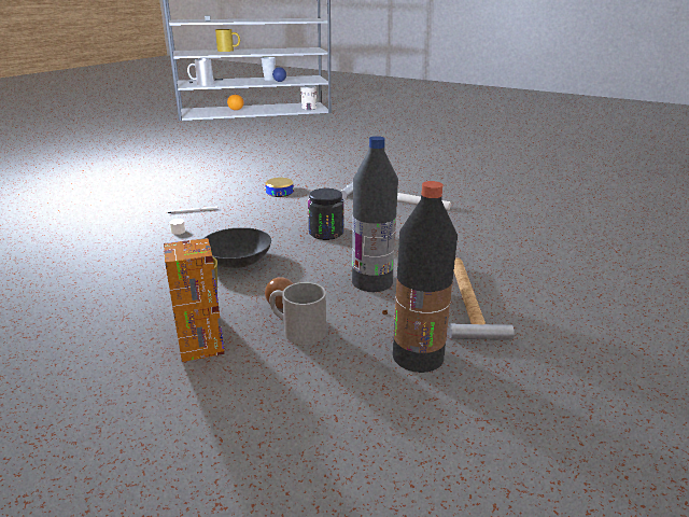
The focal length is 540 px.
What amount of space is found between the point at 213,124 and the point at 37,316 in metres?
1.541

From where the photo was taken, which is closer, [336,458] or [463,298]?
[336,458]

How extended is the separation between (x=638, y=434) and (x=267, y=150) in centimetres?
160.0

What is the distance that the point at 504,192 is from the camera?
1642 mm

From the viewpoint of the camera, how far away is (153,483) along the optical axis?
0.688 m

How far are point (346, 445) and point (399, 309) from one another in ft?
0.744

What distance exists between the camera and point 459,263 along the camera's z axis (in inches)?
46.16

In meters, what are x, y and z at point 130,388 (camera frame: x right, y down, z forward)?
(-0.338, 0.205, 0.847)

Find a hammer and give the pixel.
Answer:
[475, 313]

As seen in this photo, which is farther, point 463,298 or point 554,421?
point 463,298

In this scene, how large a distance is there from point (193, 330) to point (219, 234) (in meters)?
0.423

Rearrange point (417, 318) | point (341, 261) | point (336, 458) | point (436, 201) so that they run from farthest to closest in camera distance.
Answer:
point (341, 261)
point (417, 318)
point (436, 201)
point (336, 458)

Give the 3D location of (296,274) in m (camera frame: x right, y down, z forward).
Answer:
(-0.105, 0.034, 1.178)

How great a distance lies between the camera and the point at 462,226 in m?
1.410

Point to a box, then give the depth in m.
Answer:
(194,298), 0.860 m

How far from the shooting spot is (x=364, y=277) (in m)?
1.100

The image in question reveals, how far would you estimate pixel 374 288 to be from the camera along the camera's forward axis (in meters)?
1.107

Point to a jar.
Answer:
[325,213]

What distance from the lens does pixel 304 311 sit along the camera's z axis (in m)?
0.918

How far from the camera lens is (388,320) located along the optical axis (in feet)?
3.345

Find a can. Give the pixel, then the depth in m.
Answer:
[279,186], 1.580 m
